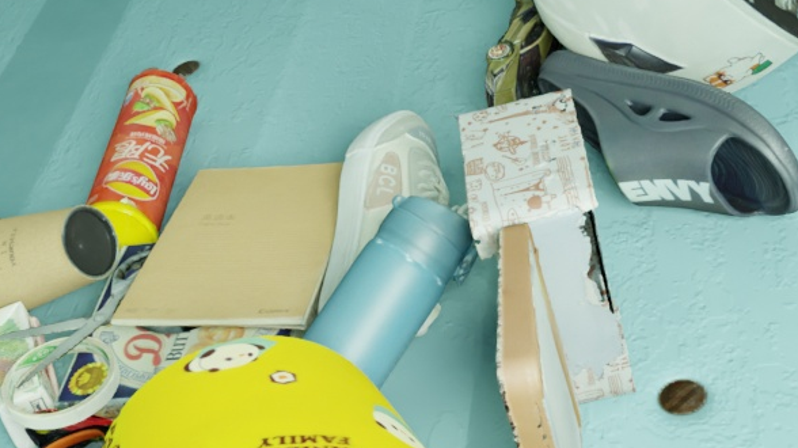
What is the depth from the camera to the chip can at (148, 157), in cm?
112.9
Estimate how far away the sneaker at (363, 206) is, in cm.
94.5
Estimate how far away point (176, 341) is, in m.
0.936
